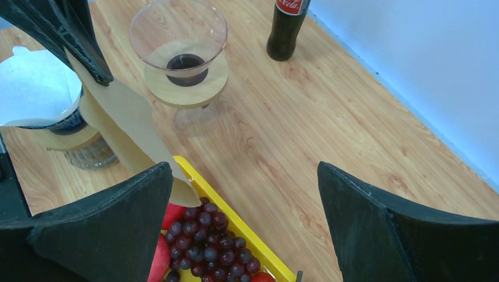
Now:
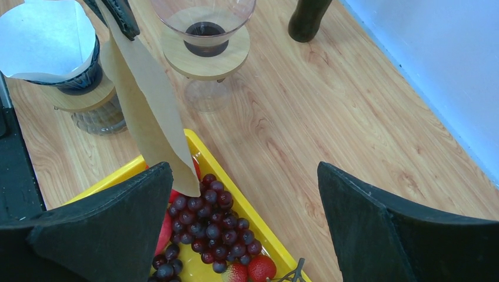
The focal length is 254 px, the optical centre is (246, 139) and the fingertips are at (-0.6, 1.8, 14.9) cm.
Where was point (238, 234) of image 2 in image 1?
[236, 253]
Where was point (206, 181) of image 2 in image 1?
[200, 205]
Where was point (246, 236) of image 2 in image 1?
[244, 255]
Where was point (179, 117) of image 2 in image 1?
[165, 145]
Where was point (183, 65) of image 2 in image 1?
[167, 96]
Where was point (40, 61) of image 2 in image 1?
[31, 106]
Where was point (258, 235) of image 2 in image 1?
[256, 253]
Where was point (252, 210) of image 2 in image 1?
[248, 228]
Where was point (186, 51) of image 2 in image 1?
[169, 83]
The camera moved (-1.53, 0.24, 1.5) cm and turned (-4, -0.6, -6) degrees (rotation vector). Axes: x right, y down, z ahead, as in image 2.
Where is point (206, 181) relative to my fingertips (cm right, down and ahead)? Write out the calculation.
Match in image 1: (200, 205)
Lens distortion: small
Without the rotation = (200, 205) rotated by (4, 0.6, 6) degrees = (198, 181)
Parallax in x = 198 - 206 = -8 px, too small to triangulate
Estimated depth: about 36.4 cm
Right of the camera = (x - centre x) * depth / focal length = (206 - 246) * 36.4 / 254 = -5.7 cm
Down from the camera = (y - centre y) * depth / focal length = (181 - 139) * 36.4 / 254 = 6.0 cm
From the fingertips = (right, down, depth) - fingertips = (-5.7, 6.0, 36.4) - (-0.6, 1.8, 14.9) = (-5.1, 4.2, 21.5) cm
Is that point where the fingertips would close? no
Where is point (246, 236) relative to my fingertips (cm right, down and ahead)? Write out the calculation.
Match in image 1: (244, 255)
Lens distortion: small, but the shift is too small to rely on once the turn is undone
Estimated depth: about 34.1 cm
Right of the camera = (x - centre x) * depth / focal length = (246 - 246) * 34.1 / 254 = 0.0 cm
Down from the camera = (y - centre y) * depth / focal length = (236 - 139) * 34.1 / 254 = 13.0 cm
From the fingertips = (right, down, depth) - fingertips = (0.0, 13.0, 34.1) - (-0.6, 1.8, 14.9) = (0.6, 11.2, 19.2) cm
Is that point where the fingertips would close? no
